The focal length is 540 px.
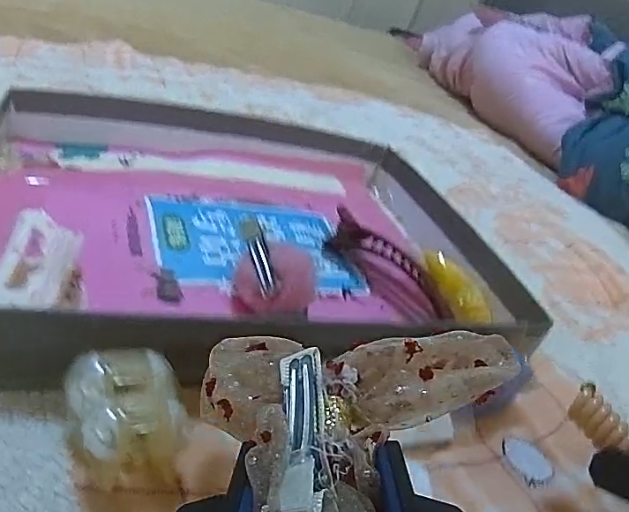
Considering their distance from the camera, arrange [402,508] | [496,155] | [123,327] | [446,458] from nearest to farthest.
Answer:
[402,508], [123,327], [446,458], [496,155]

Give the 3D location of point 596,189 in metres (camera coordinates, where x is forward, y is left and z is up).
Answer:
(0.754, -0.431, 0.114)

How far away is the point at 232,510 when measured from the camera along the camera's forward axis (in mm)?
85

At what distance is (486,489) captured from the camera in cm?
21.0

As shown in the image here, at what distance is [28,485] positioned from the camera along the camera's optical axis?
142mm

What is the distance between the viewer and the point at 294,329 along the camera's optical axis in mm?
208

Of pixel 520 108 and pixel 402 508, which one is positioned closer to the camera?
pixel 402 508

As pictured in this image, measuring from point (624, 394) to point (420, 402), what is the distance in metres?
0.267

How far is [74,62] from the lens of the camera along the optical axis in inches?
19.75

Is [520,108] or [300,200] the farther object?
[520,108]

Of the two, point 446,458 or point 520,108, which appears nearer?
point 446,458

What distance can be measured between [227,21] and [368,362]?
103.4cm

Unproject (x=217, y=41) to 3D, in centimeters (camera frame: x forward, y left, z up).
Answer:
(81.4, 15.3, 34.6)

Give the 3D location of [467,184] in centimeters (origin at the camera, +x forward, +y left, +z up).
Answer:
(55.2, -15.9, 7.7)

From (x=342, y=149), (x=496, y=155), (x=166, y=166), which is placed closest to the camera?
(x=166, y=166)

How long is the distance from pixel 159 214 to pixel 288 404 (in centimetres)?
21.4

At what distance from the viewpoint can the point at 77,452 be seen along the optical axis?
16.1 centimetres

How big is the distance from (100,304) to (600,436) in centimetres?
22.2

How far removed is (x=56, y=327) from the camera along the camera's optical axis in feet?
0.549

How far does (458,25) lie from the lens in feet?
4.372

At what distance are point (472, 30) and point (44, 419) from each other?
1303mm

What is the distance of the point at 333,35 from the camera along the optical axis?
1.369 meters

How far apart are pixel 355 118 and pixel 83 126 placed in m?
0.357
